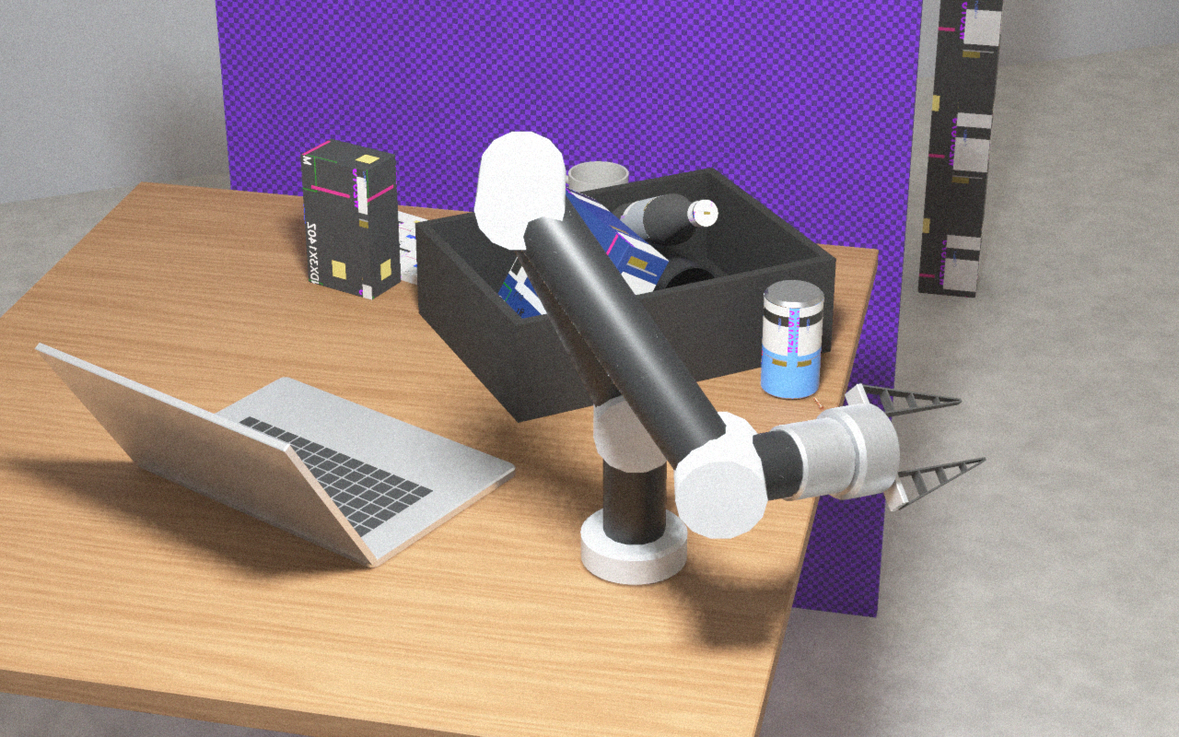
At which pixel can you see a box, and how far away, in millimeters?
(351,218), 2639 millimeters

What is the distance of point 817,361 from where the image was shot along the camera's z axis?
2441 millimetres

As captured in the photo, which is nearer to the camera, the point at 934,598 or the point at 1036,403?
the point at 934,598

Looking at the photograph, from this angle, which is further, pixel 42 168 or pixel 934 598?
pixel 42 168

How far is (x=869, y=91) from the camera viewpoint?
307.2cm

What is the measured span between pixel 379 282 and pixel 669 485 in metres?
0.568

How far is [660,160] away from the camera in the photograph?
3191 millimetres

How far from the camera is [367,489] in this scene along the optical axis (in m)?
2.256

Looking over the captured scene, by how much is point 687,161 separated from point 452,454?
0.991 metres

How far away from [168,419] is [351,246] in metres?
0.598

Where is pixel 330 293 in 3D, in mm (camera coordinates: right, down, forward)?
(-320, -93, 2694)

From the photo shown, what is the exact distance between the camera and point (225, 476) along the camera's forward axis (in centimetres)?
216.5

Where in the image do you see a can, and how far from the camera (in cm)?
[791, 339], 241.0 cm

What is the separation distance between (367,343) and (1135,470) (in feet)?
5.930

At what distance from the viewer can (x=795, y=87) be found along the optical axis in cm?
309.4

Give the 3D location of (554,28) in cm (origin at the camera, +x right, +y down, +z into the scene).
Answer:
(-5.1, -48.9, 313.3)

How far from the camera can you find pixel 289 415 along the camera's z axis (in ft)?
7.861

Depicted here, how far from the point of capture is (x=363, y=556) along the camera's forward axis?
2.131 metres

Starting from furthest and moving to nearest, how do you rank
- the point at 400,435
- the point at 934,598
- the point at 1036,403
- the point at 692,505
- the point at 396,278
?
the point at 1036,403 → the point at 934,598 → the point at 396,278 → the point at 400,435 → the point at 692,505
